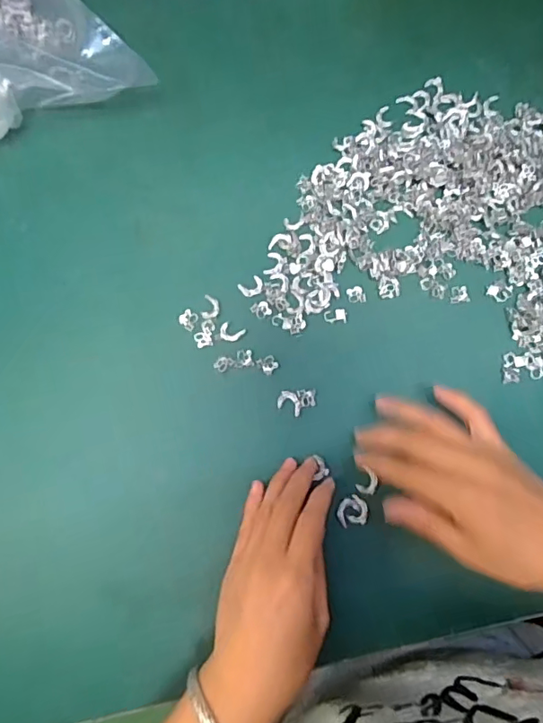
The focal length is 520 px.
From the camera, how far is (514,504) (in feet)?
0.968

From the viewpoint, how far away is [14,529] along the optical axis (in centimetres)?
38.1

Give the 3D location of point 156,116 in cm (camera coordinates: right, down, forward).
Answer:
(-9.6, -21.1, 44.7)

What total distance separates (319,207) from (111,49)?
213 millimetres

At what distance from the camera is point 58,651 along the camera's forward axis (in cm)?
36.5

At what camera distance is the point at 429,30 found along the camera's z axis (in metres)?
0.456

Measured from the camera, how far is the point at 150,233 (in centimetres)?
42.6

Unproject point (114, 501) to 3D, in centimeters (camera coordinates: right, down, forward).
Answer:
(-11.1, 9.9, 38.5)

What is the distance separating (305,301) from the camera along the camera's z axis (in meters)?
0.406

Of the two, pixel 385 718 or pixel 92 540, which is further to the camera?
pixel 92 540

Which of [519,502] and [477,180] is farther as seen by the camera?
[477,180]

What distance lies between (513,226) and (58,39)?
1.369 feet

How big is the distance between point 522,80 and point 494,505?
0.377 meters

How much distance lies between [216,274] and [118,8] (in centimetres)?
25.6

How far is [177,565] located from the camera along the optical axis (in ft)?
1.236

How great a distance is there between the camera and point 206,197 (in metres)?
0.430

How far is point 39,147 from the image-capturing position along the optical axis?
44.5cm

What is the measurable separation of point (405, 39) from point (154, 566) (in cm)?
48.3

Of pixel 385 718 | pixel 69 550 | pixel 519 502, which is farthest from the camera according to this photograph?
pixel 69 550

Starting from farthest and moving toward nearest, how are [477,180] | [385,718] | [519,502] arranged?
[477,180] > [519,502] > [385,718]

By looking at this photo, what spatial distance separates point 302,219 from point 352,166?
0.205 ft

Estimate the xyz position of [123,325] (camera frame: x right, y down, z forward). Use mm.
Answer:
(-112, -29, 411)
